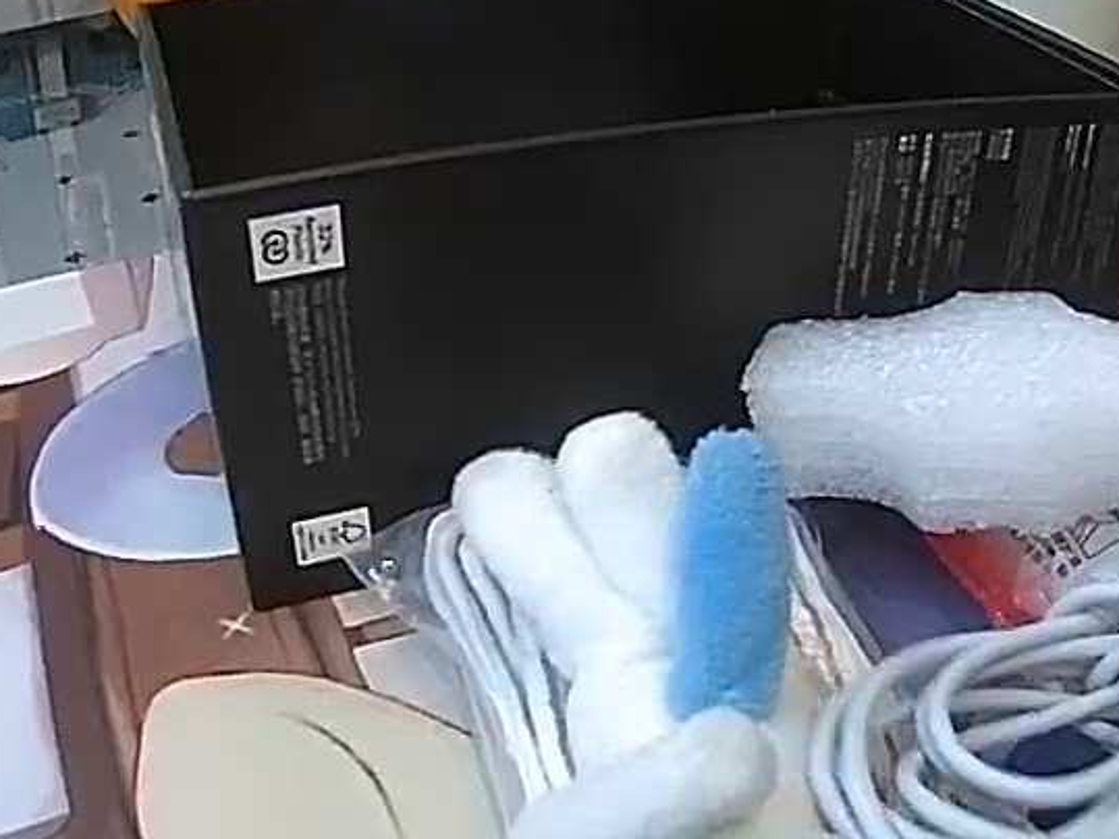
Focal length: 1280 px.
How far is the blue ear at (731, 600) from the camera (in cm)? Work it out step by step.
True span ≈ 2.9 cm
Endpoints: (725, 705), (742, 433)
Apparent span = √((742 - 725)² + (705 - 433)²) = 273 px
Distance = focal length × true span / apparent span = 1280 × 2.9 / 273 = 13.6 cm
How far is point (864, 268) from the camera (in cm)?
20.5
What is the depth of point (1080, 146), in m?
0.205
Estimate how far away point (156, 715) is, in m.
0.189
